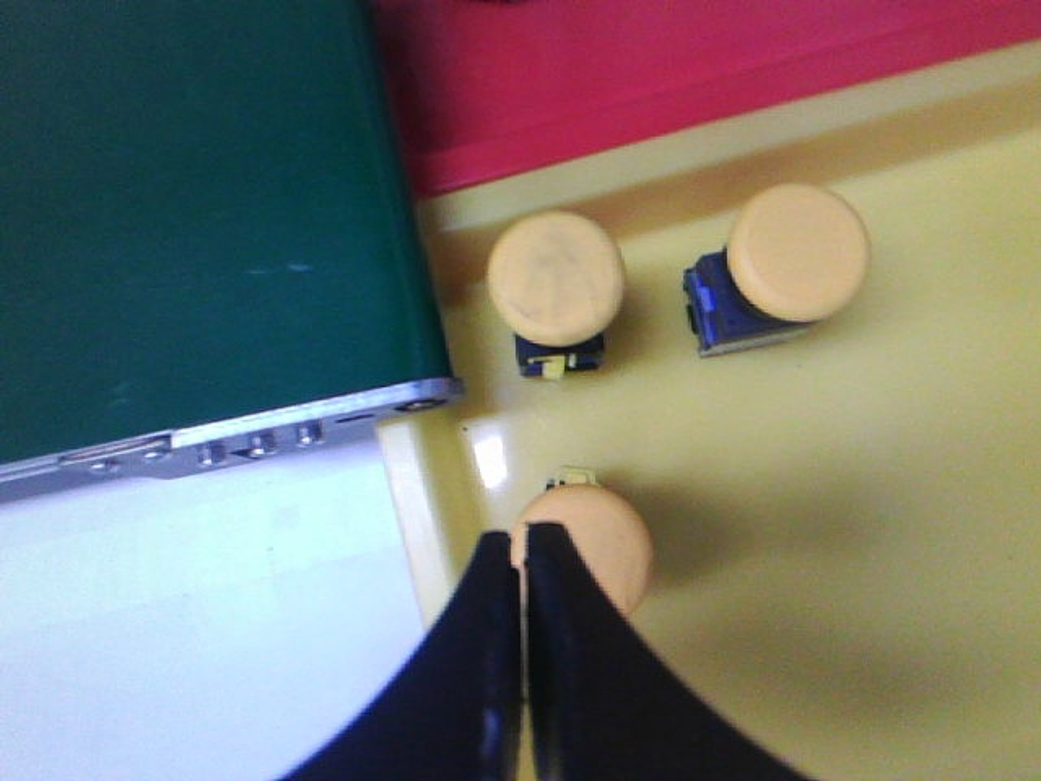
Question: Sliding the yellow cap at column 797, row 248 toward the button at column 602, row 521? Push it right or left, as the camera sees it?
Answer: left

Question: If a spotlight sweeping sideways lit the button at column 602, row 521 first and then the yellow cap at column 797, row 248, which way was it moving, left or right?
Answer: right

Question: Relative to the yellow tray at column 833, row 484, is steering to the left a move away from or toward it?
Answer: away from

